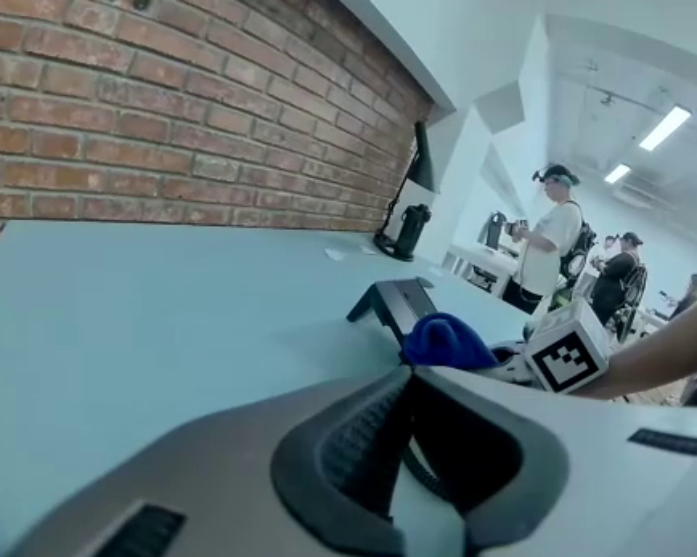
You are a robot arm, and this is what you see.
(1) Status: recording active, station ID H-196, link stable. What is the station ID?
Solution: H-196
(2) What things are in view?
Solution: Table, brick wall, blue cloth, desk lamp, marker cube, people, gripper jaws
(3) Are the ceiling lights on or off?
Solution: The ceiling lights are on.
(4) How far does the cloth at (447, 344) lie from the point of view of this shot? No need to be exact.
Solution: about 30 cm
(5) how far away is the point at (391, 305) from the camera in this shot
No need to be exact.
Solution: about 38 cm
(6) What's the as-the-crow-flies distance from the point at (391, 305) to the surface at (304, 246)? No need to be exact.
Solution: about 41 cm
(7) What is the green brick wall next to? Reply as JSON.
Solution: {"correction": "the brick wall is reddish-brown, not green", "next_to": "a pale tabletop"}
